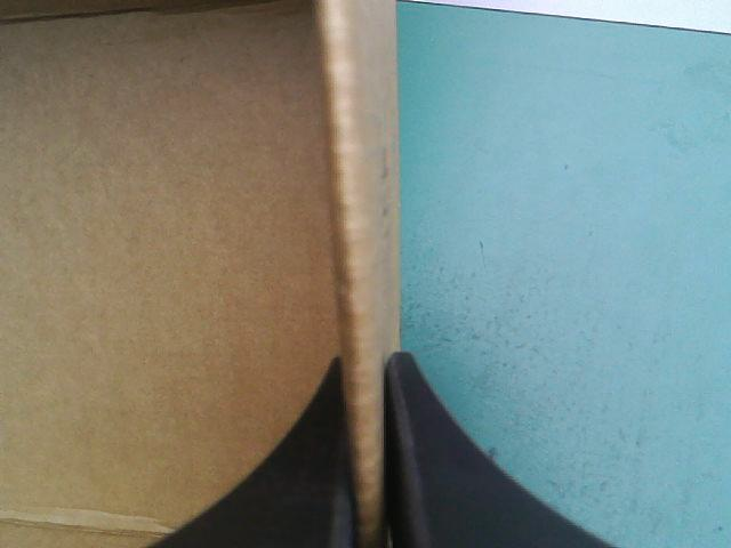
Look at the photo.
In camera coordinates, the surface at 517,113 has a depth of 454 mm.
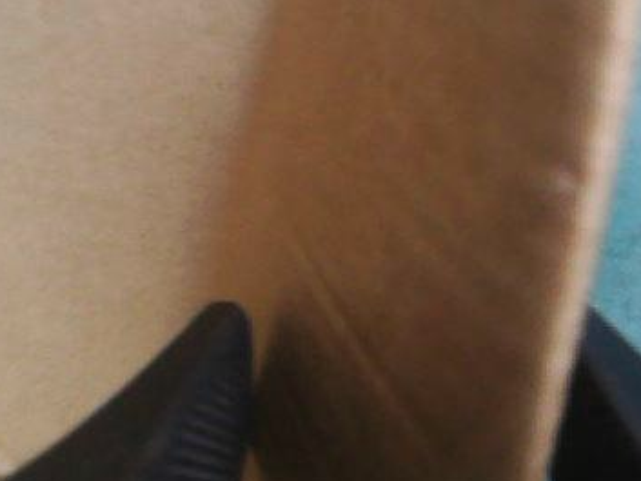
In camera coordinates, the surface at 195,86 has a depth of 176 mm.
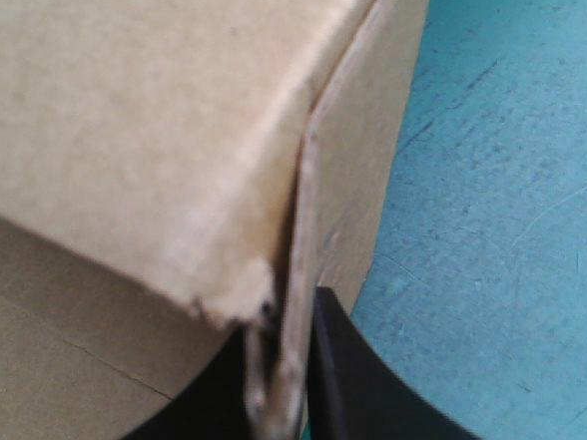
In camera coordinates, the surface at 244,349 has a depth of 91 mm.
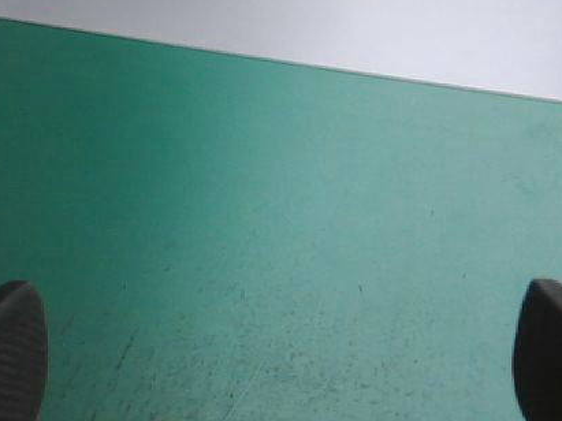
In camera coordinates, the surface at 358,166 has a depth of 560 mm.
